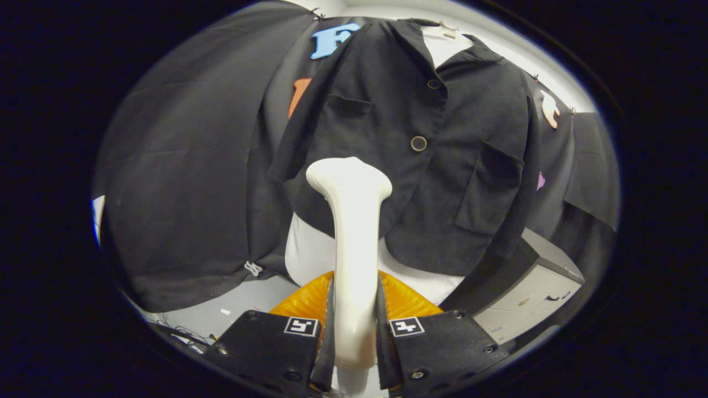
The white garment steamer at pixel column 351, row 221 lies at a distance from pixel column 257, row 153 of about 870 mm.
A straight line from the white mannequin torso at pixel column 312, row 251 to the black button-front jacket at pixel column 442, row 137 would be 291 mm long.
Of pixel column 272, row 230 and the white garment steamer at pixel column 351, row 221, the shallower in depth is the white garment steamer at pixel column 351, row 221.
